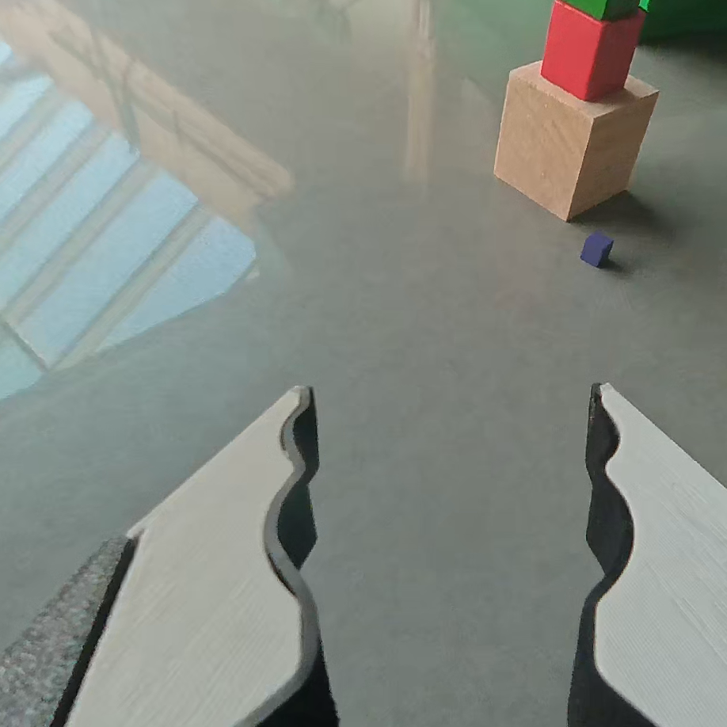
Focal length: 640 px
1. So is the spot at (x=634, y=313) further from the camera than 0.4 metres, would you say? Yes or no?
no
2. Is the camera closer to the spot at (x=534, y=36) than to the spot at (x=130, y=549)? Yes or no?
no
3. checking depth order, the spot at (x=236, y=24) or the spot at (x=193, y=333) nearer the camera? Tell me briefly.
It's the spot at (x=193, y=333).
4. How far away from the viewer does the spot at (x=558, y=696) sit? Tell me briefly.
It's roughly 0.159 metres from the lens.
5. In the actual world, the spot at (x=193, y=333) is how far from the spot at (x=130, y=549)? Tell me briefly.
Looks like 0.175 metres.
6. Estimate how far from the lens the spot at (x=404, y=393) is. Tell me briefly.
Estimated at 0.239 metres.
